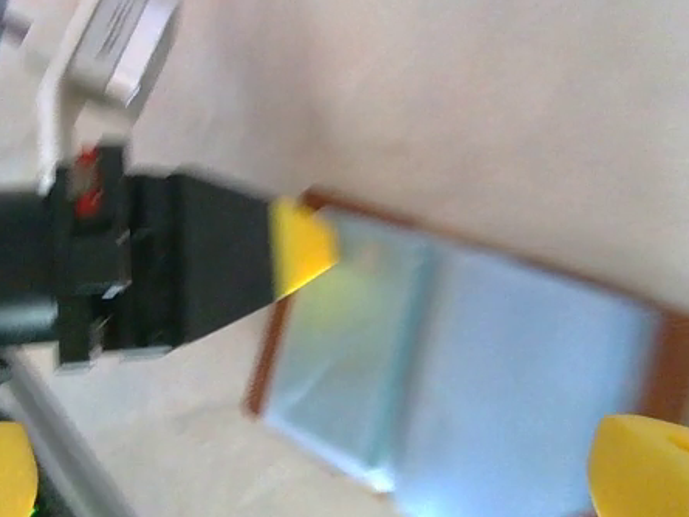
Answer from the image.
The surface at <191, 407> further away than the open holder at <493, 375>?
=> Yes
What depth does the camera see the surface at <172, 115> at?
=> Approx. 32 centimetres
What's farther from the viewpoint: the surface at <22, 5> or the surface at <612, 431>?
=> The surface at <22, 5>
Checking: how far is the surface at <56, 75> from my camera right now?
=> Approx. 19 centimetres
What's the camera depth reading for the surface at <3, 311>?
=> Approx. 18 centimetres
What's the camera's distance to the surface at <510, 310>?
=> Approx. 19 centimetres
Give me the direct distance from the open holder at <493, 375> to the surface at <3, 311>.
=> Approx. 15 centimetres
